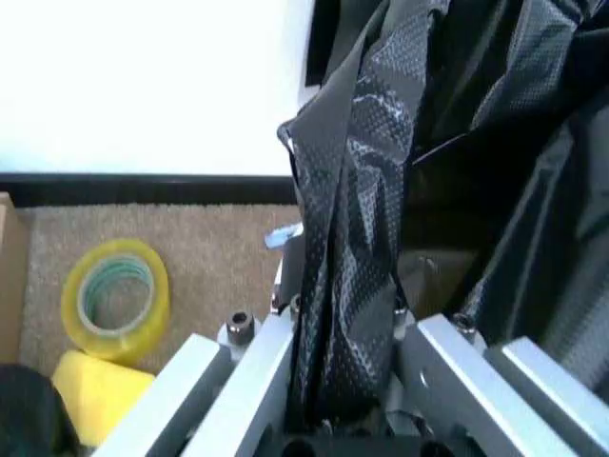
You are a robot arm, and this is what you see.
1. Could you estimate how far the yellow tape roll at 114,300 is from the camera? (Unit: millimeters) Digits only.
437
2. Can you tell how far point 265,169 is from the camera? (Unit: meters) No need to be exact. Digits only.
0.51
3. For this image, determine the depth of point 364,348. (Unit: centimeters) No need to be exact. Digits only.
9
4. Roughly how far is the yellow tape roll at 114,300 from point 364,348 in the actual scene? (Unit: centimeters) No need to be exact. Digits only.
45
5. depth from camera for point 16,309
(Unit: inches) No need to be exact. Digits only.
16
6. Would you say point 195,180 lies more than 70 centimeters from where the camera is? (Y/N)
N.
